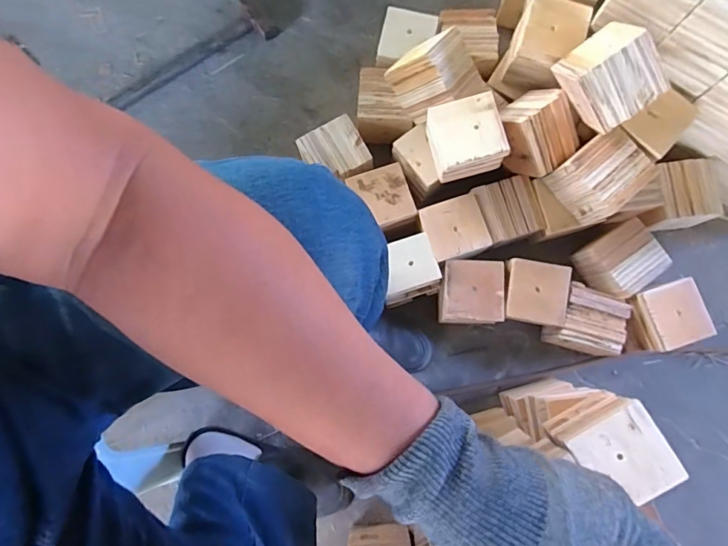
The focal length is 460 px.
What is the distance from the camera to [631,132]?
2.098 ft

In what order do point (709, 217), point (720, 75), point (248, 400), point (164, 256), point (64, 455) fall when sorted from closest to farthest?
point (164, 256)
point (248, 400)
point (64, 455)
point (720, 75)
point (709, 217)

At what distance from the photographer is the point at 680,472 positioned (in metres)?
0.482

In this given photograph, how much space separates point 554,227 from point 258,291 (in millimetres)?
612

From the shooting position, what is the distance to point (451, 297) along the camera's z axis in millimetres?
692

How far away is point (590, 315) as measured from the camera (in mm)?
695

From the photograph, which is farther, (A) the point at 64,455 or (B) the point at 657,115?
(B) the point at 657,115

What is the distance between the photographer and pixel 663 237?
0.799 m

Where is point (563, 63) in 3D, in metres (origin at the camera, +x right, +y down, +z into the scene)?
(0.278, -0.291, 0.639)

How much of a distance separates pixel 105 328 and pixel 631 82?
2.107 feet

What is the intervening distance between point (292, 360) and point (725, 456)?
0.869 metres

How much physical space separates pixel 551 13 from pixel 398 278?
1.461 ft

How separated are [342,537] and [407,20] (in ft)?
2.793

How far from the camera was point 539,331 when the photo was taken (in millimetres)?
768

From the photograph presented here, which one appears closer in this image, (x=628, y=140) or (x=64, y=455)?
(x=64, y=455)

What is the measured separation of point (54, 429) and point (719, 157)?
0.925m

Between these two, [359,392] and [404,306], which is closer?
[359,392]

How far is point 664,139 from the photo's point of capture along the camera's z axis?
2.106 feet

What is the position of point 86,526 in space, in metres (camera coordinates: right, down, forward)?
(-0.214, 0.196, 0.355)

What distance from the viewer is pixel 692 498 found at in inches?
29.35

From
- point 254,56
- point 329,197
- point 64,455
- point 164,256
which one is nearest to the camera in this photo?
point 164,256

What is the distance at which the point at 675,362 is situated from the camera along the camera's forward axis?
0.770 m

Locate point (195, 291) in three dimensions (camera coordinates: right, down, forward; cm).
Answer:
(-7.9, 0.9, 21.6)
